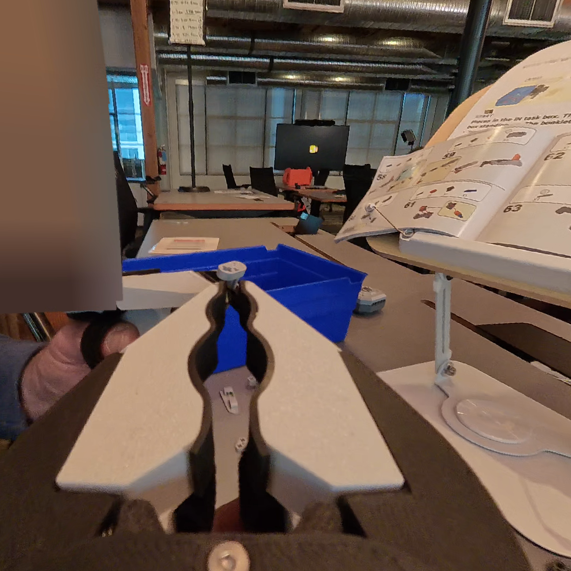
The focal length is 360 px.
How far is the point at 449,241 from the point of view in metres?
0.320

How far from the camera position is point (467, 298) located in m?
0.744

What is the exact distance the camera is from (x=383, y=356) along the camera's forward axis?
1.620 ft

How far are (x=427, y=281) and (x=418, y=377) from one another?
1.433 feet

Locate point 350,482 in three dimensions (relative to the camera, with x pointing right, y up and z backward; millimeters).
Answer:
(11, -36, -63)

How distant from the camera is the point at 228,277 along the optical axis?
13.9 cm

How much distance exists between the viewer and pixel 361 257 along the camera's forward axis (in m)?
1.108

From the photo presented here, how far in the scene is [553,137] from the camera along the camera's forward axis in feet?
1.148

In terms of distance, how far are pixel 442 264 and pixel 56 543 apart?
1.120ft

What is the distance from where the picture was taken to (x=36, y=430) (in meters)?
0.063

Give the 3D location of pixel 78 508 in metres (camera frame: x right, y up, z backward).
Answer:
(-0.034, -0.038, -0.052)

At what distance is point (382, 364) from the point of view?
1.543 ft

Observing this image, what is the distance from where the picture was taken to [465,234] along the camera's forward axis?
12.68 inches

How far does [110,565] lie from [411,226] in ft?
1.134

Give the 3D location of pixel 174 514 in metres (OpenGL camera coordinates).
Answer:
(-0.078, -0.162, -0.226)
